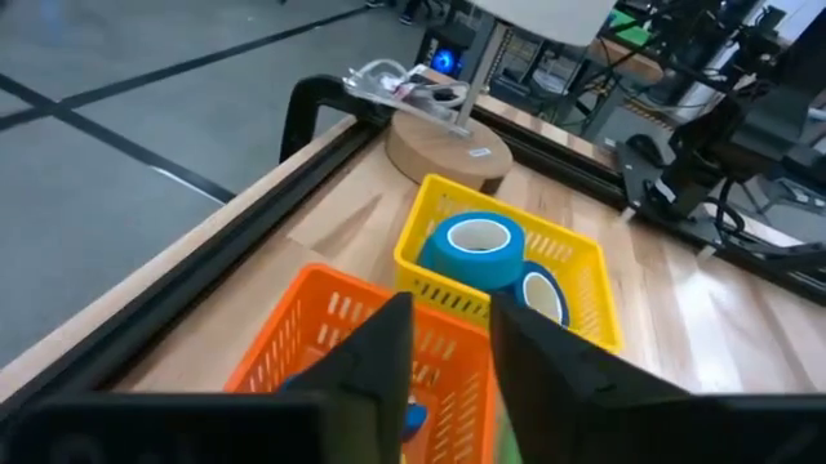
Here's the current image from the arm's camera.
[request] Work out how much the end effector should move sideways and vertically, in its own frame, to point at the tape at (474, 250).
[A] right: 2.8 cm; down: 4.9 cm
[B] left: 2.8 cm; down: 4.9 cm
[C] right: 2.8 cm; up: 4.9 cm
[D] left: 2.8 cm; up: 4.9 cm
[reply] A
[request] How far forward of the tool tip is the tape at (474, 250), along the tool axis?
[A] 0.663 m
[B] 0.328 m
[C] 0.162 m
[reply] C
